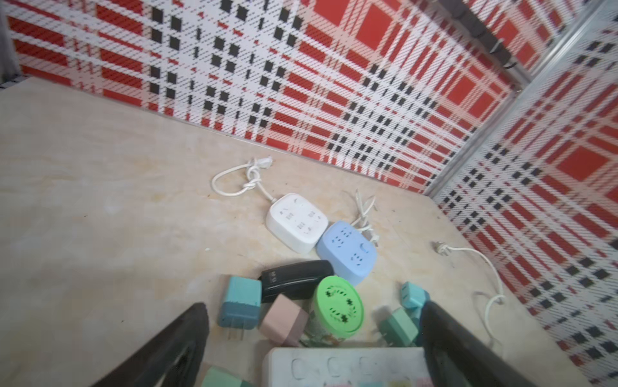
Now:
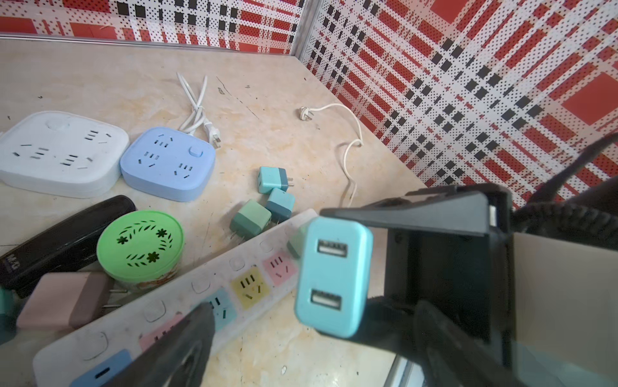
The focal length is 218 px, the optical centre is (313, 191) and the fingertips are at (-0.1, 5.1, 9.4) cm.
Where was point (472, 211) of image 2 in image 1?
out of view
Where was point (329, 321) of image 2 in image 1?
out of view
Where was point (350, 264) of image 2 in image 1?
out of view
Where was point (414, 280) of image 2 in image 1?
out of view
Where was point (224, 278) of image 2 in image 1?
[383, 373]
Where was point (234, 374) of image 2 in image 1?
out of view
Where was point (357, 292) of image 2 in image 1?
out of view
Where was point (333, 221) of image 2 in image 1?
out of view
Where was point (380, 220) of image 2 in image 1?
out of view
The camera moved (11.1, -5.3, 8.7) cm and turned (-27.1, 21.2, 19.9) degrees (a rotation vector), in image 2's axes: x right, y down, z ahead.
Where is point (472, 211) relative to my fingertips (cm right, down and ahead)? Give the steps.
In image 1: out of view, so can't triangulate
Depth by eye ≈ 10.7 cm
Right of the camera = (x − centre x) × depth / focal length = (472 − 313) × 10.7 / 218 = 7.8 cm
Down from the camera = (y − centre y) × depth / focal length = (211 − 191) × 10.7 / 218 = 1.0 cm
Offset = (right, down, depth) − fingertips = (7.8, 1.0, 10.7) − (-0.1, 5.1, 9.4) = (7.9, -4.1, 1.3) cm
Between the fingers? no
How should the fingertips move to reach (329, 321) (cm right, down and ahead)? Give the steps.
In image 1: out of view, so can't triangulate
Depth by eye ≈ 8.9 cm
Right of the camera ≈ 0.6 cm
Down from the camera ≈ 4.9 cm
Offset = (right, down, depth) − fingertips = (0.6, 4.9, 8.9) − (-0.1, 5.1, 9.4) = (0.7, -0.2, -0.5) cm
Between the fingers? yes
